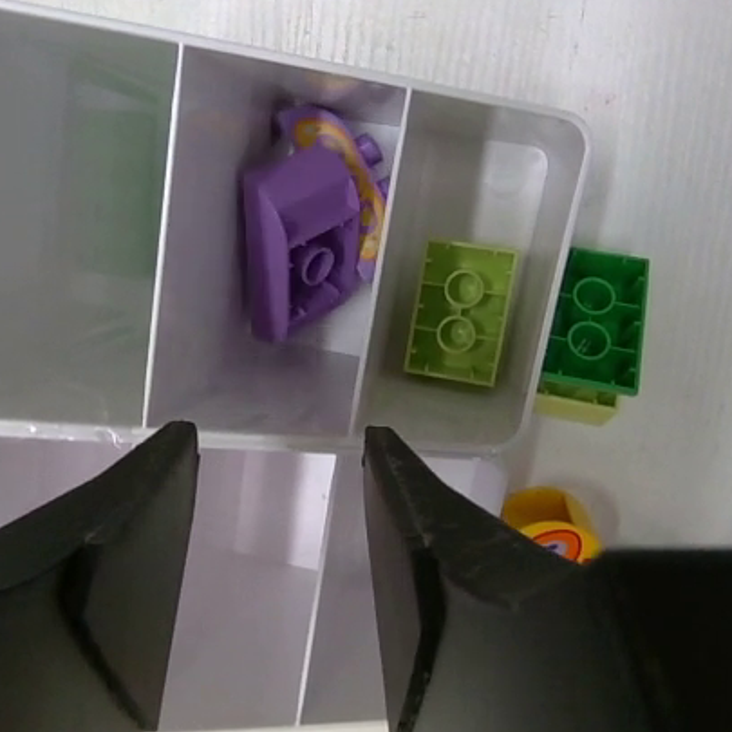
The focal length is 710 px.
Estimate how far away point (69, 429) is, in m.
0.177
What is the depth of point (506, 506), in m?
0.273
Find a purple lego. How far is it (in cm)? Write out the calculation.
Position in the image: (302, 203)
Edges: (298, 151), (307, 323)
Size in pixels = sqrt((307 - 298)**2 + (323 - 151)**2) = 172 px
Physical size ~ 5.6 cm
Distance = focal length * physical size / size in pixels = 710 * 5.6 / 172 = 23.1 cm
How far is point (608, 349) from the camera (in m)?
0.221
